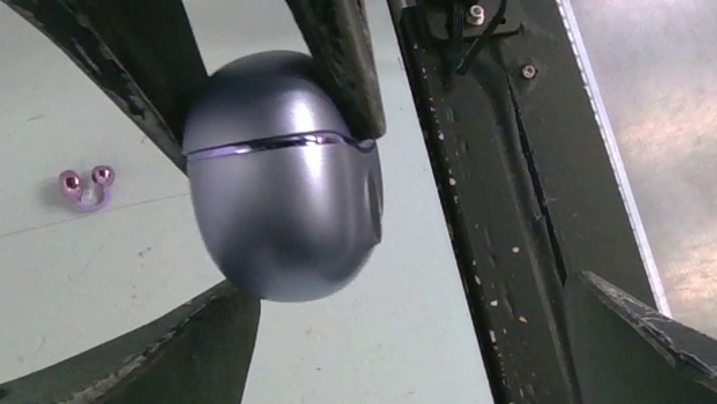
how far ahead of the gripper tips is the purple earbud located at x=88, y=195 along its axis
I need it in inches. The purple earbud located at x=88, y=195 is 6 inches ahead.
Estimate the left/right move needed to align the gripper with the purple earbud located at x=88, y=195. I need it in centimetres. It comes to 19 centimetres left.
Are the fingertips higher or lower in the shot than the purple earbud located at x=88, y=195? The fingertips are lower in the shot.
